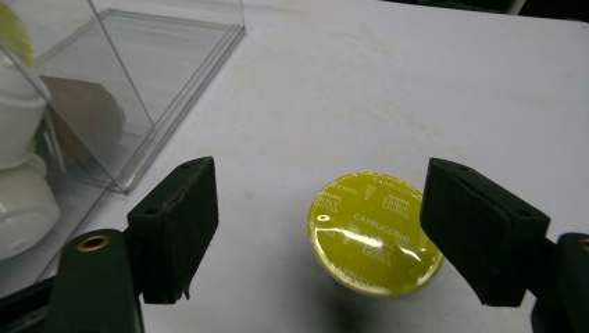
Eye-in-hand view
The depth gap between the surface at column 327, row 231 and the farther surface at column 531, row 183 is 2.2 inches.
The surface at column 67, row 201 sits 6.5 inches from the camera.
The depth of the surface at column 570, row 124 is 8.2 inches.
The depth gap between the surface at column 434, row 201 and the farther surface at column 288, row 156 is 3.8 inches.
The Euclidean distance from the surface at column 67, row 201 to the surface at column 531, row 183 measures 10.5 inches.
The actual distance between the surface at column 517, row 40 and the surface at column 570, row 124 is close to 4.2 inches.
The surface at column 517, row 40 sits 10.7 inches from the camera.
